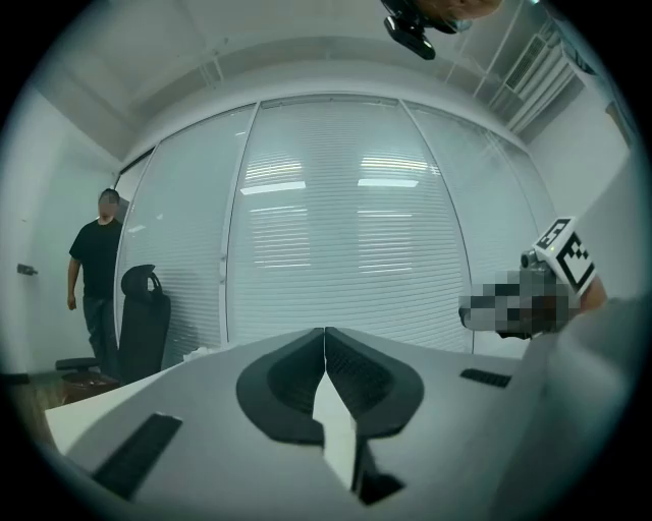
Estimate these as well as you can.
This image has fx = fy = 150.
Please tell me the depth of point (421, 262) as seen from the camera. I need it in cm. A rough figure will do.
Answer:
59 cm
Depth reading at point (241, 178) (cm)? A rough figure will do.
Answer:
68 cm
What depth would a depth sensor at the camera report for point (422, 231) (cm)? A rough figure will do.
Answer:
62 cm
depth of point (292, 311)
I need it in cm. A rough figure will do.
Answer:
55 cm
Distance of point (293, 269) from the lens (cm)? A rough figure will do.
Answer:
59 cm
Which has the lower depth value, point (223, 182) or point (336, 323)?
Answer:
point (336, 323)
How much distance lies between point (292, 311) and point (336, 323), point to point (cm)? A rough figure will do.
Answer:
17 cm
Give an estimate of the distance between point (293, 269) and point (241, 178). I need it in cm. A rough figure will do.
Answer:
55 cm
